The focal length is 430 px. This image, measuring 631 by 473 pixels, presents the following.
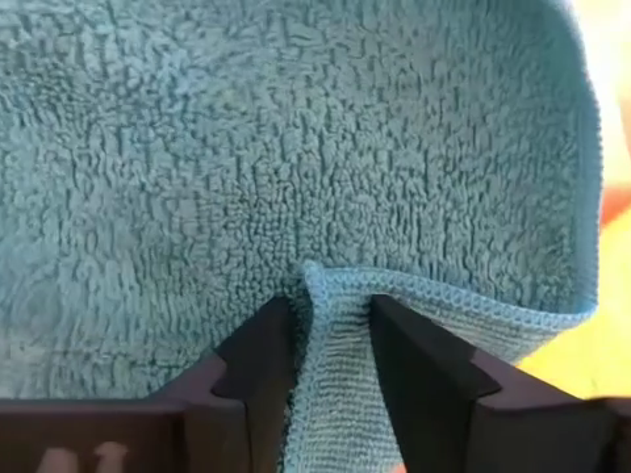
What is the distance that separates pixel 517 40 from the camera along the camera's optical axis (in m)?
0.119

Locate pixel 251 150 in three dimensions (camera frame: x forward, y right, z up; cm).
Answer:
(10.4, -1.6, 2.1)

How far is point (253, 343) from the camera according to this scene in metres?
0.076

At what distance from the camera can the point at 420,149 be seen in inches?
4.54

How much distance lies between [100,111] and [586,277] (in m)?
0.135

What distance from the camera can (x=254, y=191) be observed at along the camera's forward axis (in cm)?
10.5

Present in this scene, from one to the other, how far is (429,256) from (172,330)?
0.069m

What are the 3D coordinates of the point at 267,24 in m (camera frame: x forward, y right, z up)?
(0.102, -0.012, 0.051)

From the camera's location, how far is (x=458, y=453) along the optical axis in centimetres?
6.3

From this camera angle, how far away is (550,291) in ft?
0.403

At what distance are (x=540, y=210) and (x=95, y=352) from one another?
12.4 cm

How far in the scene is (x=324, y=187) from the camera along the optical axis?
10.9 centimetres

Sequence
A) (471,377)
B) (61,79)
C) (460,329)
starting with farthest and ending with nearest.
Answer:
(460,329), (61,79), (471,377)

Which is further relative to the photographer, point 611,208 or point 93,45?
point 611,208

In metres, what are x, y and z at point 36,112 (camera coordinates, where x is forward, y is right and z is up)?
(0.092, -0.063, 0.028)

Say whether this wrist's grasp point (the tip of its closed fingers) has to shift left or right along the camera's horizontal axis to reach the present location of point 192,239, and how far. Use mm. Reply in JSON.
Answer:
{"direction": "left", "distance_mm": 33}

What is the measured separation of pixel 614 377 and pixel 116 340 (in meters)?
0.142

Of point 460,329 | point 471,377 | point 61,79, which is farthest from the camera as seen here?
point 460,329

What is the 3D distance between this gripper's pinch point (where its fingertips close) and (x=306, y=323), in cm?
0.6

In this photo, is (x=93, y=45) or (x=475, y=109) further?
(x=475, y=109)

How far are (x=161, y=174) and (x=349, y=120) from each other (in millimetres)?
49

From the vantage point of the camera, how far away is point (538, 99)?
122mm

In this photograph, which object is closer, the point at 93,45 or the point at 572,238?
the point at 93,45

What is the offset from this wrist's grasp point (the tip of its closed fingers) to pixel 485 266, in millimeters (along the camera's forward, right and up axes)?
(11, 44, 12)

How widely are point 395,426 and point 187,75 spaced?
0.300 feet

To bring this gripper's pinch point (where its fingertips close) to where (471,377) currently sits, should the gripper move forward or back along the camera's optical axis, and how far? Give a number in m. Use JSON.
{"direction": "back", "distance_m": 0.045}

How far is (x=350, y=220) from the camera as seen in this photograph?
0.364 ft
